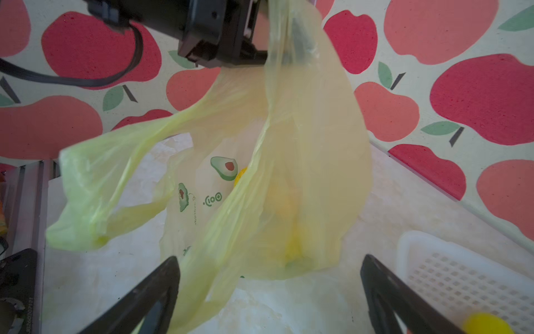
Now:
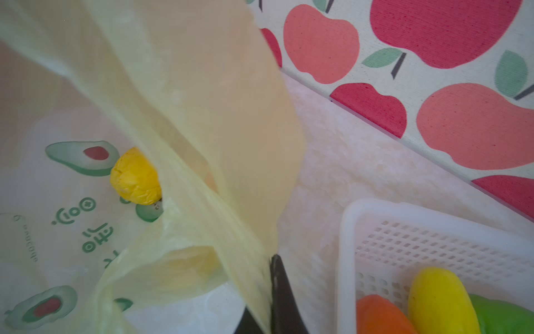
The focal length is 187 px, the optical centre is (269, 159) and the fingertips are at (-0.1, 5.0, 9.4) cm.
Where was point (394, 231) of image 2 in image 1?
[443, 265]
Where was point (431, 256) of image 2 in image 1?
[482, 302]
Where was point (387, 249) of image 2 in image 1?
[437, 285]
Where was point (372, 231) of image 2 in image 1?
[423, 261]
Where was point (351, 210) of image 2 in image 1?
[404, 237]
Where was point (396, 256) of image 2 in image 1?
[446, 295]
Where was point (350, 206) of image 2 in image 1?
[403, 235]
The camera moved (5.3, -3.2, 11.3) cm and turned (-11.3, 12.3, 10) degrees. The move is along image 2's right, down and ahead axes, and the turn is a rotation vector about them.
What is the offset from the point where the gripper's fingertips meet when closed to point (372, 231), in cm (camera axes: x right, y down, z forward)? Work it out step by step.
Same point in image 1: (423, 261)
Lens distortion: small
Without the rotation = (423, 261) rotated by (11.3, -12.3, -10) degrees = (367, 188)
Parallax in y = 188 - 231 = -43 px
Pixels from centre = 188 - 159 = 29 px
Depth = (focal length × move down - pixels from centre × move ahead) / parallax = (187 × (-3.2) - 29 × 11.3) / (-43) = (-598.4 - 327.7) / (-43) = -926.1 / (-43) = 21.5 cm
Right of the camera ≈ 11.8 cm
Down from the camera ≈ 7.8 cm
From the fingertips = (right, down, depth) - fingertips = (11.8, 7.8, 21.5) - (-0.1, 5.0, 9.4) = (11.9, 2.8, 12.1) cm
Between the fingers? no
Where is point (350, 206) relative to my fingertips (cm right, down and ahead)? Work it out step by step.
Same point in image 1: (403, 235)
Lens distortion: small, but non-square pixels can throw off triangulation
Depth ≈ 18.4 cm
Right of the camera ≈ 8.0 cm
Down from the camera ≈ 4.4 cm
From the fingertips = (right, down, depth) - fingertips = (8.0, 4.4, 18.4) - (-0.1, 5.0, 9.4) = (8.1, -0.6, 9.0) cm
Between the fingers? no
